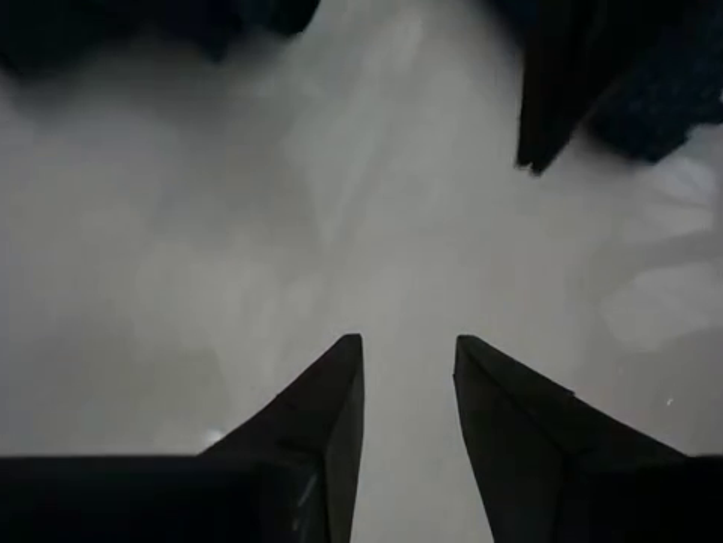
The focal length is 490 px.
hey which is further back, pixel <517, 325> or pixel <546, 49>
pixel <517, 325>

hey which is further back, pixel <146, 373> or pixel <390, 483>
pixel <390, 483>

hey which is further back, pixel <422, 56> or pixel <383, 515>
pixel <422, 56>

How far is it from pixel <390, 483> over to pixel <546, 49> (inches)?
8.3

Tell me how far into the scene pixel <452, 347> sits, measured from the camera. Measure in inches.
11.2

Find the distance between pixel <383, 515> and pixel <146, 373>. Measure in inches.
5.4

